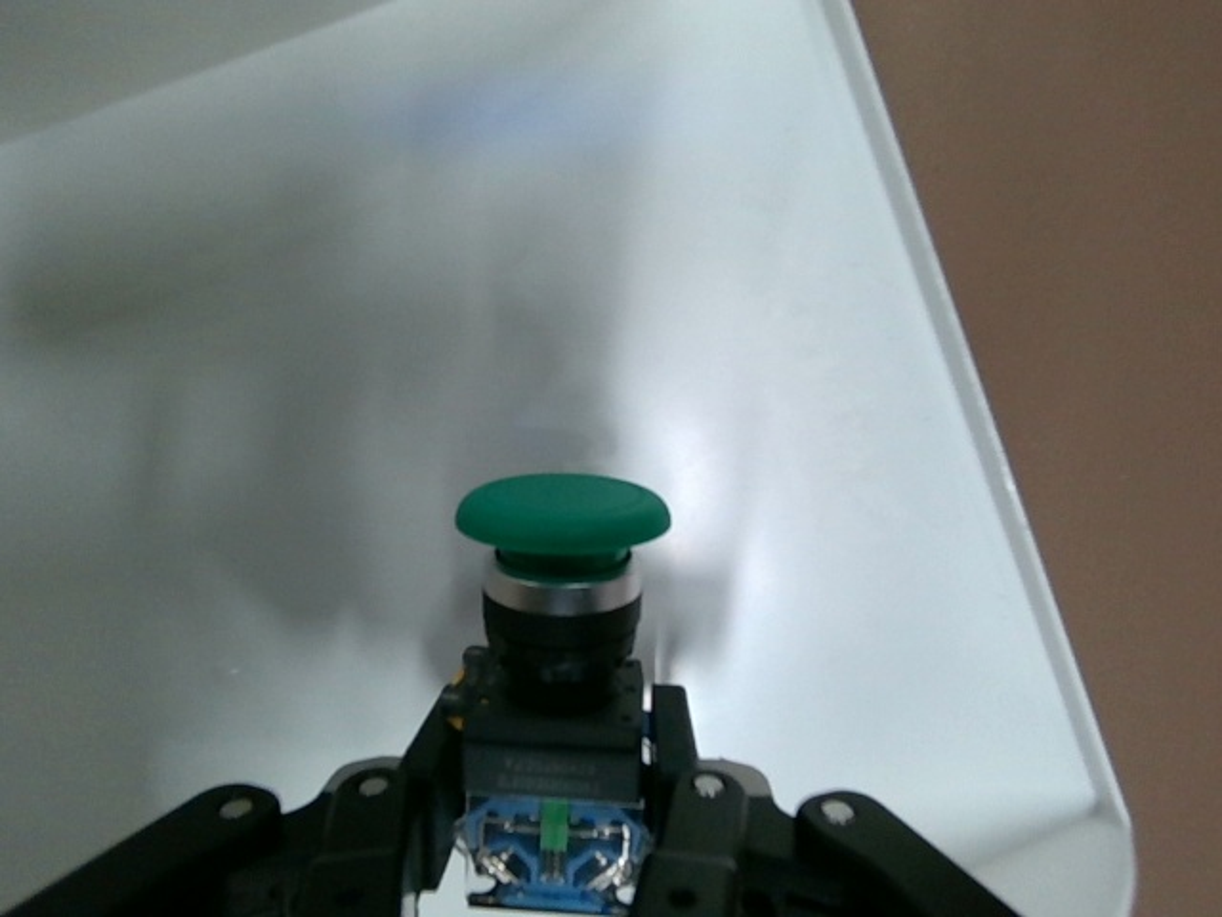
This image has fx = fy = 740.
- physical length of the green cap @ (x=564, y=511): 40 millimetres
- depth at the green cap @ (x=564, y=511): 136 millimetres
